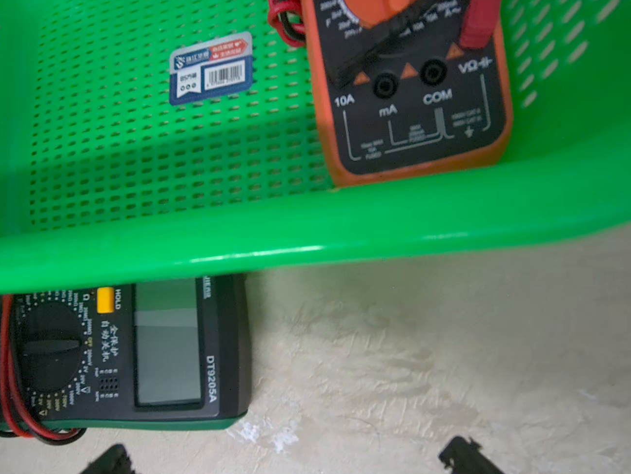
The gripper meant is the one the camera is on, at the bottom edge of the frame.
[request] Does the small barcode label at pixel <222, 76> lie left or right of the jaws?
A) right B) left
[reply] B
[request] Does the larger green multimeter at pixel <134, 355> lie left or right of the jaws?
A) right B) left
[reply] B
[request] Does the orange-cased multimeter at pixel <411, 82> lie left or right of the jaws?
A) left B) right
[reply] B
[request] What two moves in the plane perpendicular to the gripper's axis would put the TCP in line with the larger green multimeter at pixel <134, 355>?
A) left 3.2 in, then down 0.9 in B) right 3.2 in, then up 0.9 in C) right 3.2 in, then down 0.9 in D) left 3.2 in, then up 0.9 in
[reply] A
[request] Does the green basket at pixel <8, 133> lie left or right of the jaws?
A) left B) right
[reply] A
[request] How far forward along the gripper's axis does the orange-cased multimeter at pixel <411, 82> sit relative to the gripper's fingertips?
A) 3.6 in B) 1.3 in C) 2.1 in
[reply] A
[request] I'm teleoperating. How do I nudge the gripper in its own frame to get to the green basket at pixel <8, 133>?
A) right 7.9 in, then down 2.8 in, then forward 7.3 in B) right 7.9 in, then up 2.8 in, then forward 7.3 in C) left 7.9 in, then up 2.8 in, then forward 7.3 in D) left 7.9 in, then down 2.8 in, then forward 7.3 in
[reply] C
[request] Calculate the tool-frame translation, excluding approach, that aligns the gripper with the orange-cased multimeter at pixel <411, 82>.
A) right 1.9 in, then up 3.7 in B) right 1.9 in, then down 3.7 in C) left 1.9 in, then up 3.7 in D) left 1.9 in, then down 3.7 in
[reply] A
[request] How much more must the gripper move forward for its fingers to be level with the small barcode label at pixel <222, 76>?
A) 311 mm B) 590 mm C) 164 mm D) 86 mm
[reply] C
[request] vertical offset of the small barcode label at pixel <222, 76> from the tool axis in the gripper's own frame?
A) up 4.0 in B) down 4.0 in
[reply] A
